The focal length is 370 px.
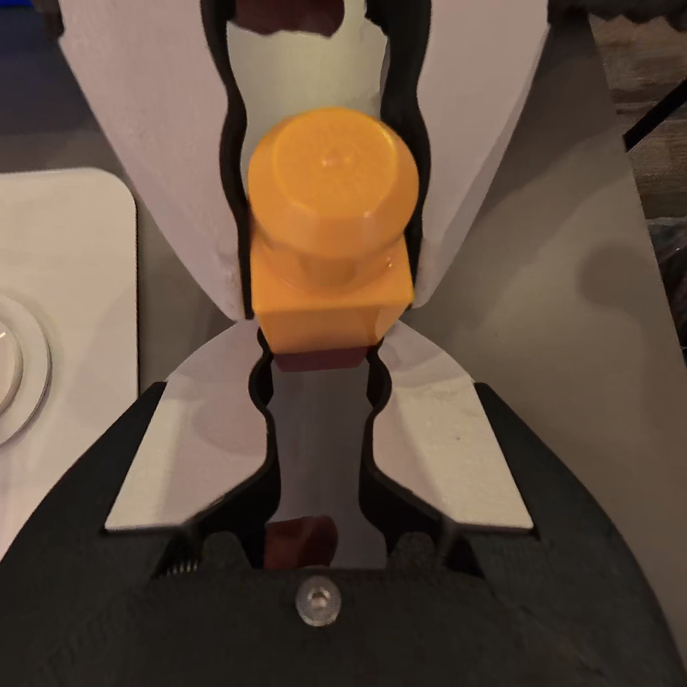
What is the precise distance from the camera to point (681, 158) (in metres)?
1.215

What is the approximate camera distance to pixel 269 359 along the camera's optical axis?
0.334ft

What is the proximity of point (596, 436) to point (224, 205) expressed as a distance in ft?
0.712

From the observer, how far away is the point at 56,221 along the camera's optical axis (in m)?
0.195

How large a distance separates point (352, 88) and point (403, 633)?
26.9cm

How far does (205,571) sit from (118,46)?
8.0 cm

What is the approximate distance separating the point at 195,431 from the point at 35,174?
22.1 cm

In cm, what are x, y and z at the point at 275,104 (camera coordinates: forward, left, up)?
(22.4, 4.3, 14.7)

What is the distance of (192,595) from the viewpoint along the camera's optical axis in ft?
0.157

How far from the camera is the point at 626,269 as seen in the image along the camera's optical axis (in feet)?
0.730

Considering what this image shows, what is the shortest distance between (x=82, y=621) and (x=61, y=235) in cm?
21.3

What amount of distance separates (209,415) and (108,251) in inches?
6.49

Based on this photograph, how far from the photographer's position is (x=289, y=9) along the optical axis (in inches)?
4.17

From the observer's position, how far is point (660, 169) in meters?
1.200

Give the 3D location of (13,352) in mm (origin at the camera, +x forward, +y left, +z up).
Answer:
(172, 165, -4)

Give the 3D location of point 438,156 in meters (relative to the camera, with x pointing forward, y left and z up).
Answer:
(0.070, -0.017, 0.035)

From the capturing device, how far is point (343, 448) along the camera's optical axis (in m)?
0.188

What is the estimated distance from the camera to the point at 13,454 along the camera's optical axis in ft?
0.557
